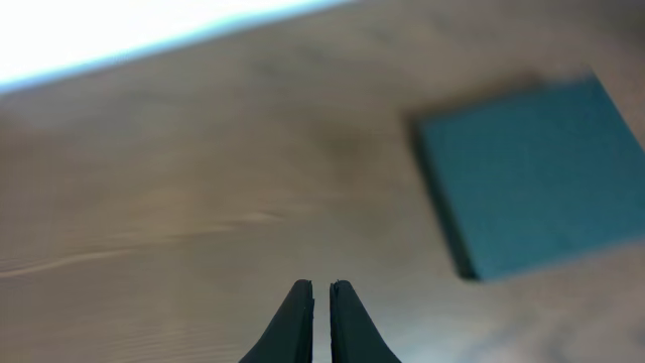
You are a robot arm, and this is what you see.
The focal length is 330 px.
Question: camera to pixel x=229, y=328 distance pls
Answer: Roughly 42.8 cm.

Question: What distance separates pixel x=262, y=132 from the camera?
Answer: Roughly 51.9 cm.

Question: If I'm looking through this camera, how far away is pixel x=290, y=114?
Answer: Roughly 52.1 cm.

Question: Measure pixel x=262, y=132 to pixel x=290, y=114, straight line.
Answer: Roughly 5.3 cm.

Question: How far does pixel x=163, y=296 lie from the point of view of this shot?
Answer: Roughly 45.5 cm.

Question: For this image, determine the depth of pixel x=526, y=193.
Answer: Roughly 34.7 cm.

Question: Range to pixel x=356, y=70?
Answer: Roughly 53.0 cm.

